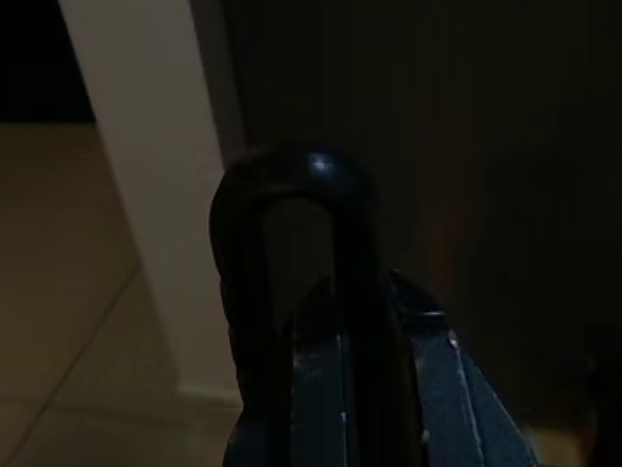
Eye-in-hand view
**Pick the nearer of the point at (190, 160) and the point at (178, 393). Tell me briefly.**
Should be the point at (190, 160).

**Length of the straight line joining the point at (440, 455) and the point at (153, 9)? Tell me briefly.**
Straight line: 667 millimeters.

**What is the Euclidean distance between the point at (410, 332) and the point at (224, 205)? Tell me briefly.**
Looks like 28 millimeters.

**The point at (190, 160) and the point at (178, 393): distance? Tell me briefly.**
Best guess: 518 millimeters.

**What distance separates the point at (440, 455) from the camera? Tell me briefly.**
Estimated at 70 millimeters.

